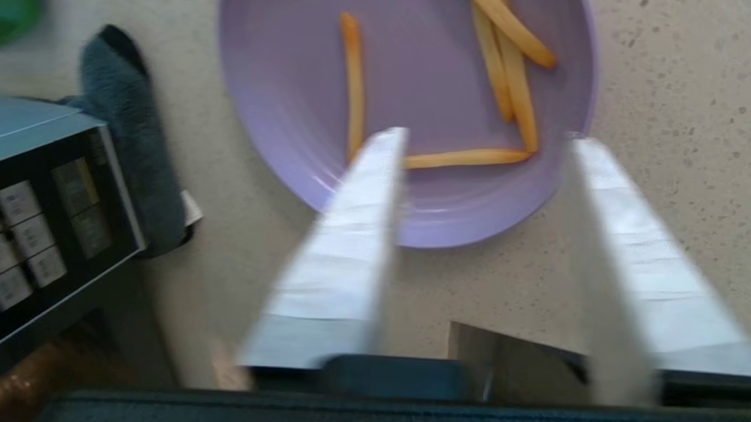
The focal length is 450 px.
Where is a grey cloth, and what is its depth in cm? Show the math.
Location: (116, 100)
Edges: (87, 44), (173, 248)
Span in pixels = √((173 − 87)² + (248 − 44)²) = 221 px
True span ≈ 15.5 cm
Depth = focal length × true span / span in pixels = 450 × 15.5 / 221 = 31.6 cm
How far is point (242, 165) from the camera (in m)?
0.31
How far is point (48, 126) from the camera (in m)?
0.27
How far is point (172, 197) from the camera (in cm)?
33.7
